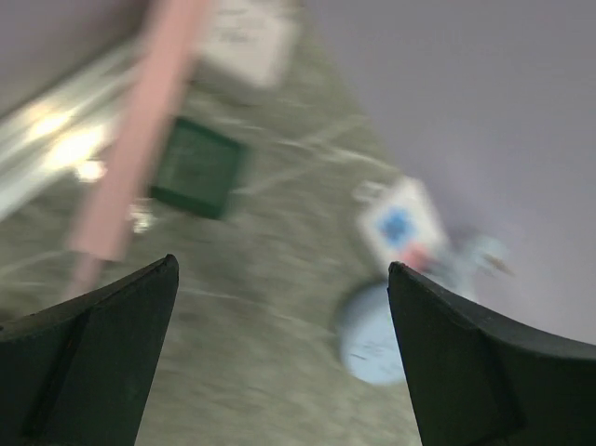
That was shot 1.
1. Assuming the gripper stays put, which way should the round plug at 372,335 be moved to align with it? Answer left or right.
Left
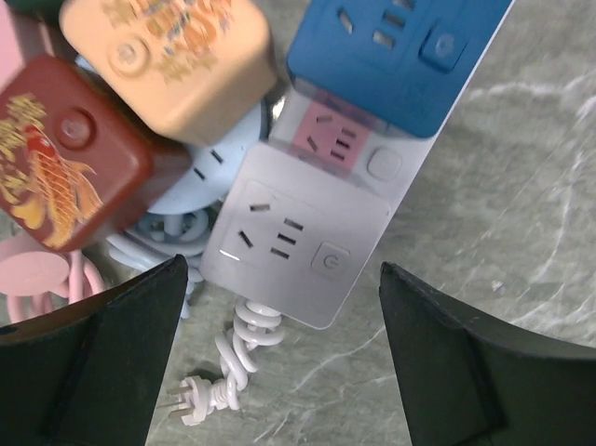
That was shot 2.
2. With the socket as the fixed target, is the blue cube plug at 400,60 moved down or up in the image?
Down
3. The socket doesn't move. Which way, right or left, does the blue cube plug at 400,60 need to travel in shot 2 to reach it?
Left
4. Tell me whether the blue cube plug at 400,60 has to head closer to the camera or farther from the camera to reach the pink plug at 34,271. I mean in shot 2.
Farther
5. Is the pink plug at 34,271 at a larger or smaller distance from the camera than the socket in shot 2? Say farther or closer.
Farther
